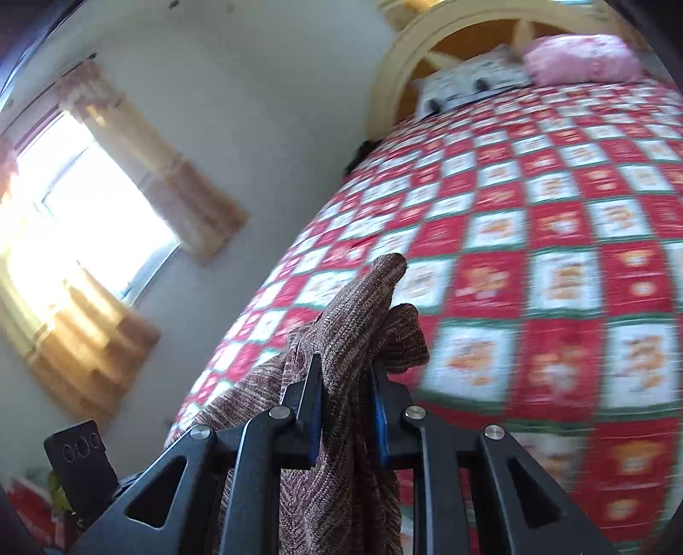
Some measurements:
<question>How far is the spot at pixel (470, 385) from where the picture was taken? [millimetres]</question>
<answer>205 millimetres or so.</answer>
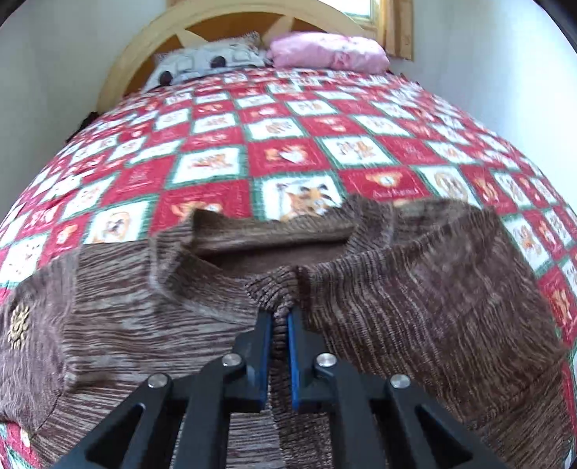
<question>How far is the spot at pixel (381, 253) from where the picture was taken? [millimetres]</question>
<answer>150 millimetres or so.</answer>
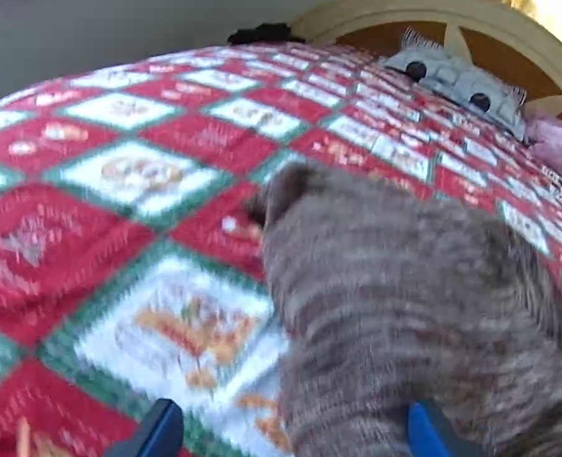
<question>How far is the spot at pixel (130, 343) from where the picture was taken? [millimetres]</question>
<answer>140 millimetres or so.</answer>
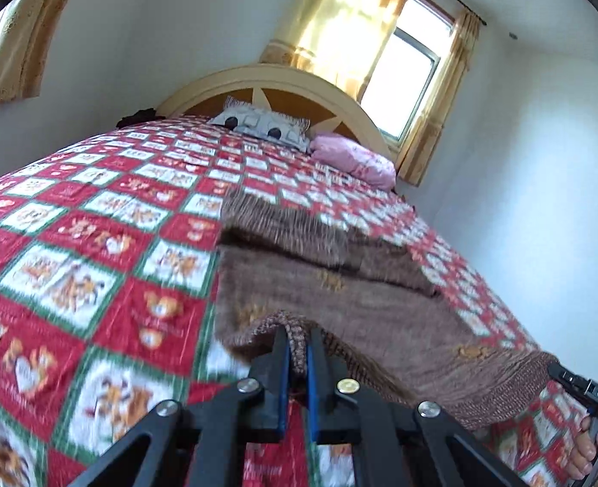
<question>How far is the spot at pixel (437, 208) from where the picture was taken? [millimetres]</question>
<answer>2280 millimetres or so.</answer>
